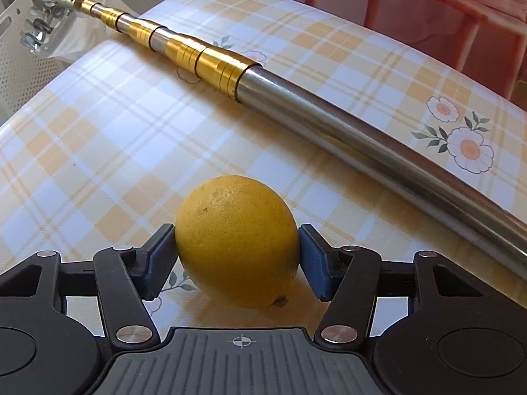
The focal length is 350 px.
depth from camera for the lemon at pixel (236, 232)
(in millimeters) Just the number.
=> 119
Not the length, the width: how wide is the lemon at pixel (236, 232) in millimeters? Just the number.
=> 46
